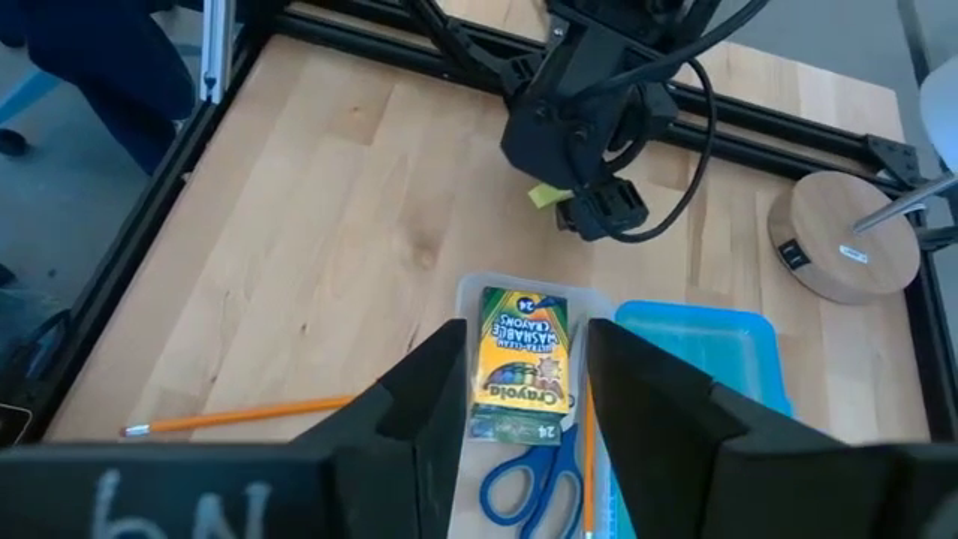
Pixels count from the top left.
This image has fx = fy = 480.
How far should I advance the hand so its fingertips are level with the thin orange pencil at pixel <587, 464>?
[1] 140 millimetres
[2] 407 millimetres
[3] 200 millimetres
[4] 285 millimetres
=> [3] 200 millimetres
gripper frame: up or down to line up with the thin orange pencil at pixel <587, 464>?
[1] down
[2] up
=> [1] down
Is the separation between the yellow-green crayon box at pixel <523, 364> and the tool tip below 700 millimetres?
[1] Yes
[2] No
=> [1] Yes
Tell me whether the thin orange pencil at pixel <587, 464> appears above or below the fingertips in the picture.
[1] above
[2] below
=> [2] below
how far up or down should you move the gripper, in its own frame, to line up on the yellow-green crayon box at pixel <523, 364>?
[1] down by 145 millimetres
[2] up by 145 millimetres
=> [1] down by 145 millimetres
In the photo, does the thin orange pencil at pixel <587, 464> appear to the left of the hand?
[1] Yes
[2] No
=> [2] No
